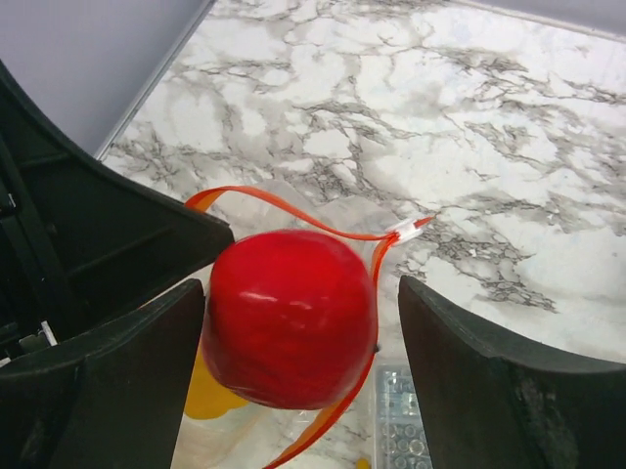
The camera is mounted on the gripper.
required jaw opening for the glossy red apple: 0.064 meters
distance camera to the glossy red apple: 0.129 meters
